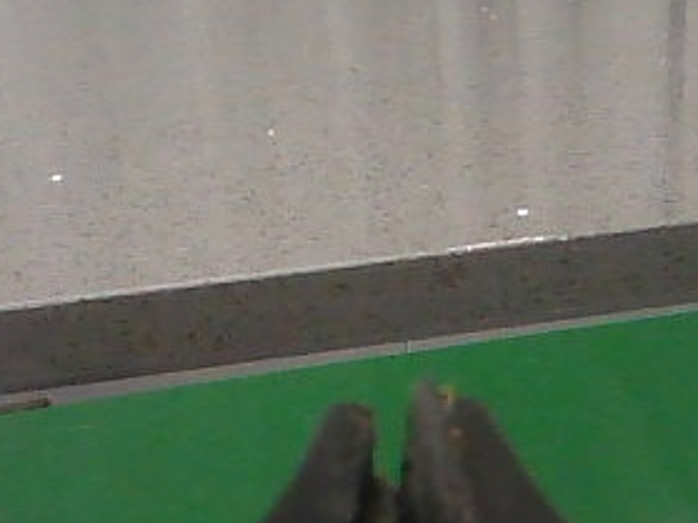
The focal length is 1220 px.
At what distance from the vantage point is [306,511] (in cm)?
9.3

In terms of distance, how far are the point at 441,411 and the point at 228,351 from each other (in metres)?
0.464

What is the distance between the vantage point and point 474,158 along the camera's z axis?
66.6 cm

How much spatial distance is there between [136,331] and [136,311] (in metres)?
0.010

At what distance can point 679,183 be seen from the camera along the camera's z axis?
0.613 metres

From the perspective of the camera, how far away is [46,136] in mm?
759

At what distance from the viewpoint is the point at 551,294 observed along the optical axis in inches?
22.71

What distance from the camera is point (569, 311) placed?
582 millimetres

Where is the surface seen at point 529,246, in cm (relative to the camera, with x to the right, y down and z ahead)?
(8.4, -0.7, 56.6)

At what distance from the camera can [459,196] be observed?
2.031 feet

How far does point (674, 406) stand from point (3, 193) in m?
0.382

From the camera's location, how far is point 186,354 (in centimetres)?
56.5

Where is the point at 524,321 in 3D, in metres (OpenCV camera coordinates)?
(0.083, 0.029, 0.581)

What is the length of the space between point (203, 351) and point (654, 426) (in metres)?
0.210

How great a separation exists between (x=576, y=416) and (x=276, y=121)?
344 millimetres

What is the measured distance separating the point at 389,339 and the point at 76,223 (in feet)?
0.565

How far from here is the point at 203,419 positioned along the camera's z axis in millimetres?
495

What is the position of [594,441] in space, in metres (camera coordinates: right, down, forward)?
(0.092, 0.067, 0.459)
